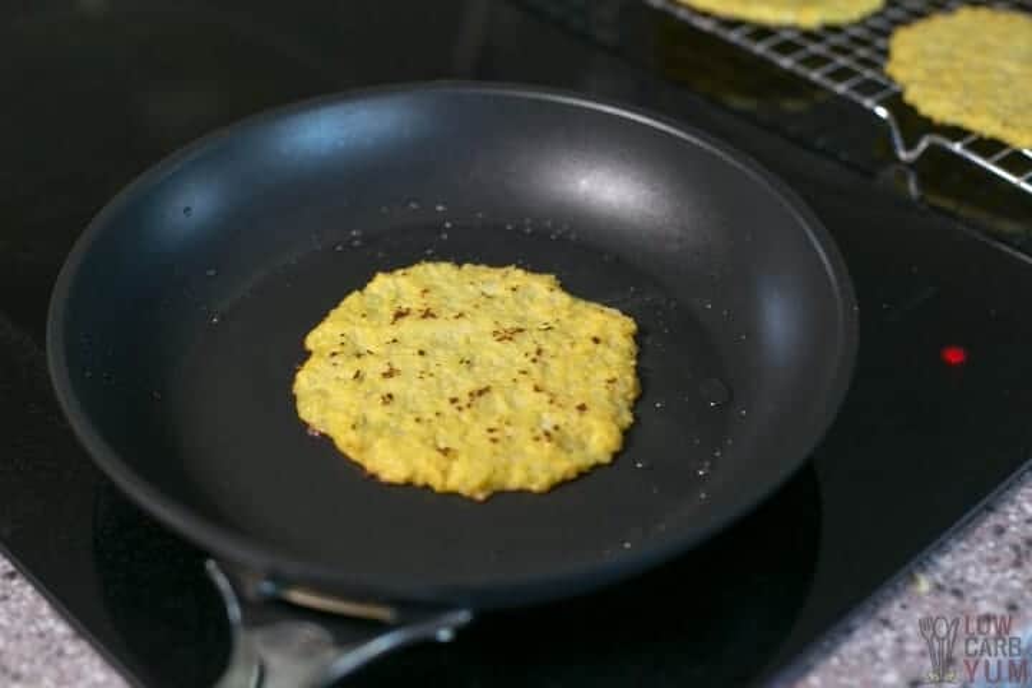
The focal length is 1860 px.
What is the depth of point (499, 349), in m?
0.66
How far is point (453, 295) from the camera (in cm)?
68.9
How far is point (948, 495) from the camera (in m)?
0.63
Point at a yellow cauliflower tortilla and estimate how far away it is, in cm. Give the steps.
Position in the image: (472, 380)
Opposite edges: (297, 374), (638, 386)
Size in the image = √((638 − 297)² + (386 − 374)²) = 341 px
Real size ≈ 11.9 cm
Distance = focal length × real size ÷ size in the image = 1860 × 11.9 ÷ 341 = 64.9 cm
